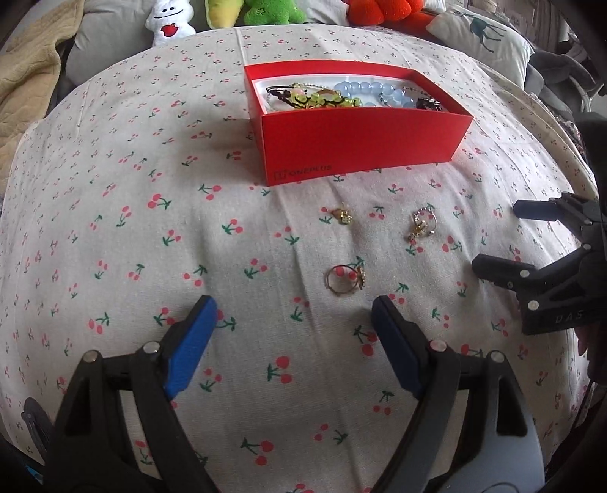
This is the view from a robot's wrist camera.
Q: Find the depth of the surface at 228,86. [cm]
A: Close to 22.4 cm.
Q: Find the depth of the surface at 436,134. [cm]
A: Close to 14.5 cm.
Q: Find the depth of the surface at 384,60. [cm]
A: Close to 29.9 cm.
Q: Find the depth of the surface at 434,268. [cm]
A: Close to 12.5 cm.
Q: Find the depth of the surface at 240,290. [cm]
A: Close to 11.4 cm.
